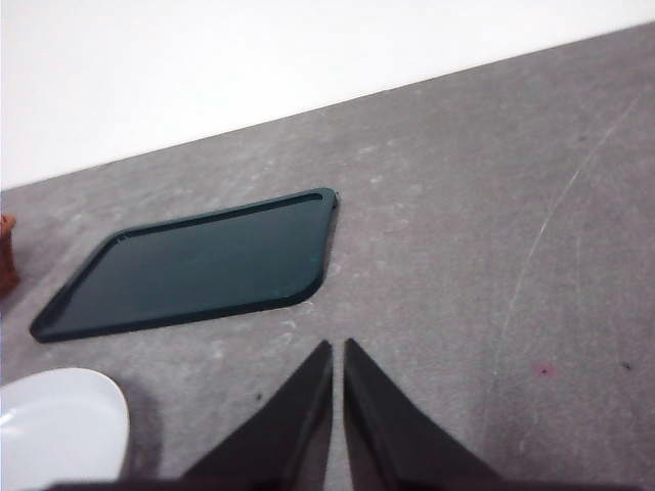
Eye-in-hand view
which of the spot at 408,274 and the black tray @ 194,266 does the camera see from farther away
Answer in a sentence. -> Out of the spot at 408,274 and the black tray @ 194,266, the one further from the camera is the black tray @ 194,266.
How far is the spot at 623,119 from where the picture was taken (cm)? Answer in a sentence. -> The camera is separated from the spot at 623,119 by 41.8 centimeters.
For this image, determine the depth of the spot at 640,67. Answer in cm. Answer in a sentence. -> Measured from the camera, the spot at 640,67 is 49.8 centimeters away.
